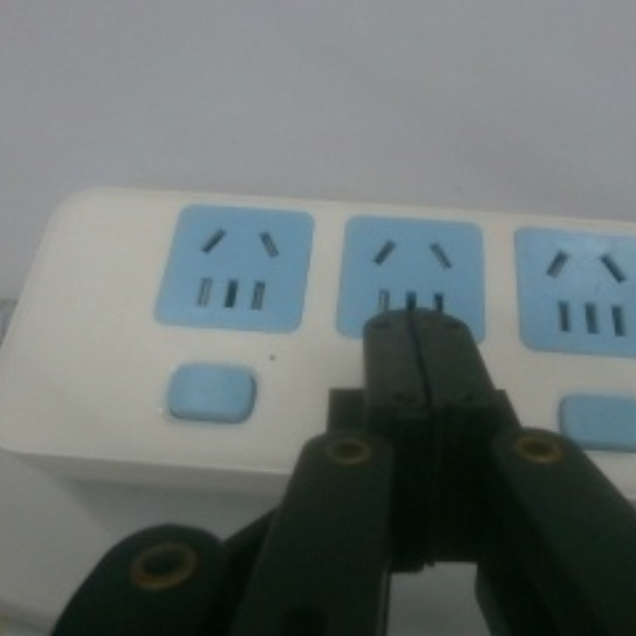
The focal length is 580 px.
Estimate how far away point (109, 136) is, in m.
0.187
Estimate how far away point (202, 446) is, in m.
0.121
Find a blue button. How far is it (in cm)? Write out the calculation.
Position in the image: (210, 396)
Edge pixels: (168, 388), (252, 397)
Apparent size = √((252 − 168)² + (397 − 388)²) = 84 px
Real size ≈ 1.9 cm
Depth = focal length × real size / apparent size = 580 × 1.9 / 84 = 13.1 cm
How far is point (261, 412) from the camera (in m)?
0.123
